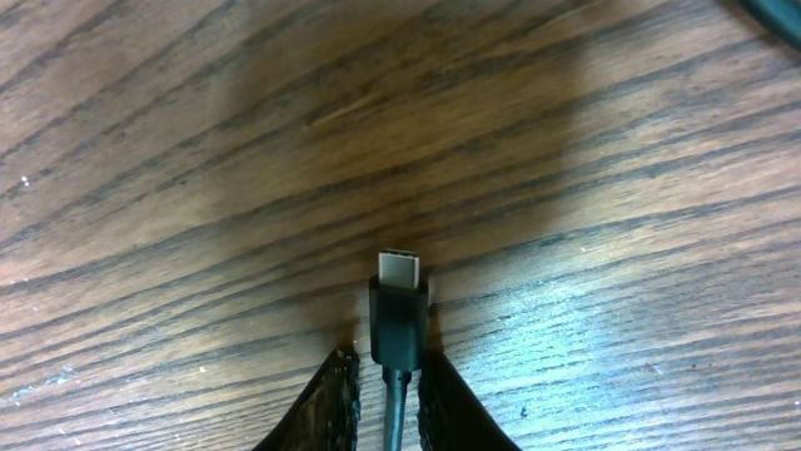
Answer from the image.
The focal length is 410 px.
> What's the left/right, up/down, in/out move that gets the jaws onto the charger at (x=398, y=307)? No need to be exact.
Right by 0 cm, up by 2 cm and back by 0 cm
